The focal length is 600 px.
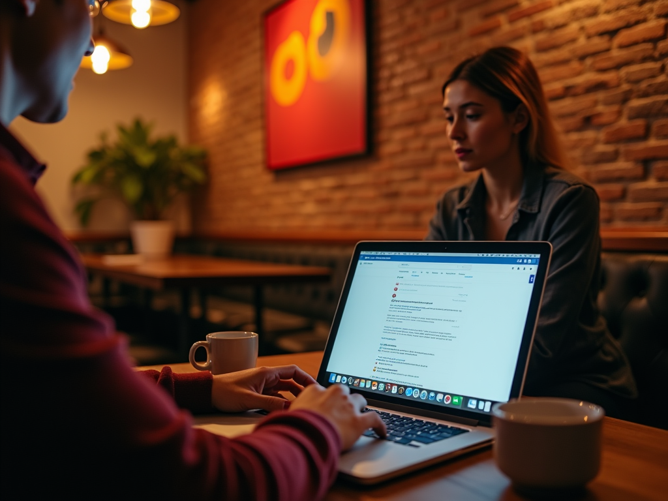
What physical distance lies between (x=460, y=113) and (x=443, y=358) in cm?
110

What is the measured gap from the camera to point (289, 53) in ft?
14.5

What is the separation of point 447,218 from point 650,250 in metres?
0.62

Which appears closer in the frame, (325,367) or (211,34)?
(325,367)

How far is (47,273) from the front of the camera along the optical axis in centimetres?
48

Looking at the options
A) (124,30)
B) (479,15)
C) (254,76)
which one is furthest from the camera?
(124,30)

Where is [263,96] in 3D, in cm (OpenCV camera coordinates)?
(-57, -125, 488)

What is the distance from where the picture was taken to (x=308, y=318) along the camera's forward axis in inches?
143

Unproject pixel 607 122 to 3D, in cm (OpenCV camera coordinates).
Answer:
(107, -50, 237)

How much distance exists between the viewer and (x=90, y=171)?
5.55m

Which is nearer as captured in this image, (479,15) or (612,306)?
(612,306)

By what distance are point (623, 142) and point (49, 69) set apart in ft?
7.21

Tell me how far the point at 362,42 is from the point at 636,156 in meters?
1.93

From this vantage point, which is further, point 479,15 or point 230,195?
point 230,195

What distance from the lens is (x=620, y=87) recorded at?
2.31 meters

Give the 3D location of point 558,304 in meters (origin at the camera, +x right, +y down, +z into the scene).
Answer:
(0.51, 0.12, 1.38)

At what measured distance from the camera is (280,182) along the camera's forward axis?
4688mm

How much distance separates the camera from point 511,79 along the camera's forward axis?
1.72 m

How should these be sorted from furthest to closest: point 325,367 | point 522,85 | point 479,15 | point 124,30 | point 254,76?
point 124,30
point 254,76
point 479,15
point 522,85
point 325,367

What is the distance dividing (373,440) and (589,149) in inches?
81.3

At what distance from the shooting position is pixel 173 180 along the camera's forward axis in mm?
5840

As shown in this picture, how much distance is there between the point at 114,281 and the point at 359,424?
5177 mm

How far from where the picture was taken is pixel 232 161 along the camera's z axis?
543 cm
